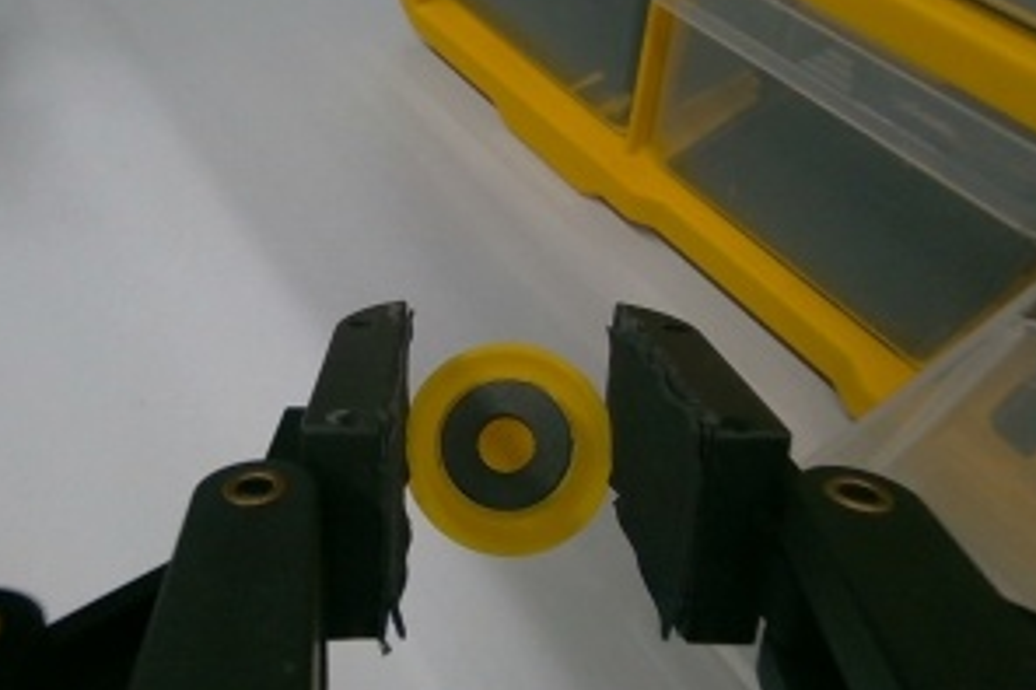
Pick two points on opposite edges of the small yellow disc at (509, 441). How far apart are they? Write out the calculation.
Physical size ~ 2.4 cm
Edges: (509, 345), (509, 555)
Size in pixels = 555 - 345 = 210 px
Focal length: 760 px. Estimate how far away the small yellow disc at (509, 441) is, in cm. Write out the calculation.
Distance from the camera = focal length * physical size / size in pixels = 760 * 2.4 / 210 = 8.7 cm
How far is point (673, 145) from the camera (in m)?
0.249
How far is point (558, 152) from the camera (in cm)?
28.5
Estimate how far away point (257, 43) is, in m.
0.359
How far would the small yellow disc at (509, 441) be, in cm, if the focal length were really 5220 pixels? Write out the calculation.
Distance from the camera = focal length * physical size / size in pixels = 5220 * 2.4 / 210 = 59.7 cm
